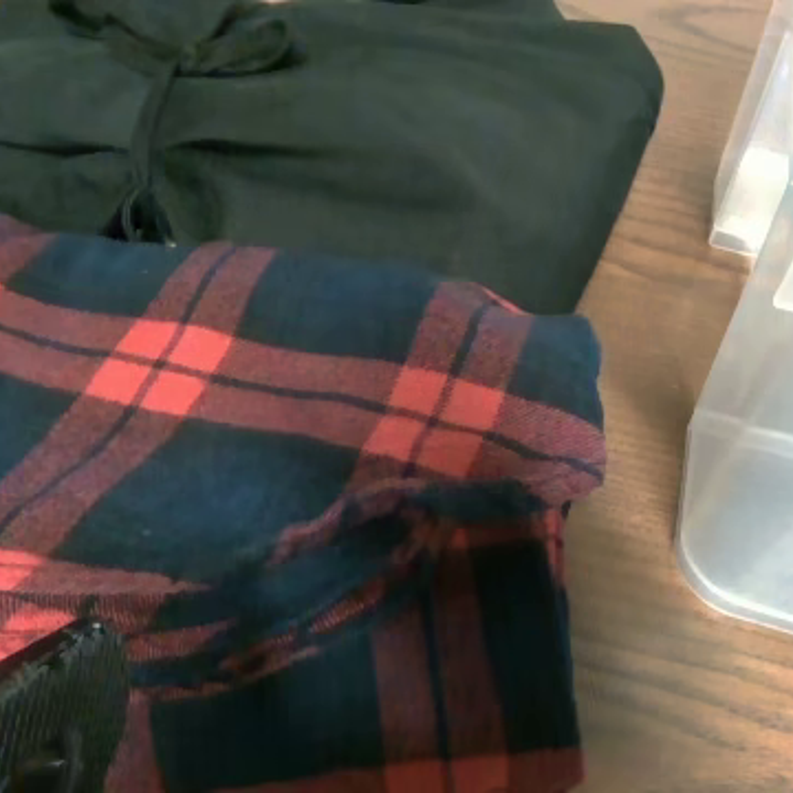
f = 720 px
Prompt: To push the plaid shirt @ (263, 441) off the farther of the photo's left and right edges, which side of it do I poke, left or right?
Response: left

Prompt: If we cropped this photo down to only its right half, would the part of the plaid shirt @ (263, 441) still be in it?
Response: no

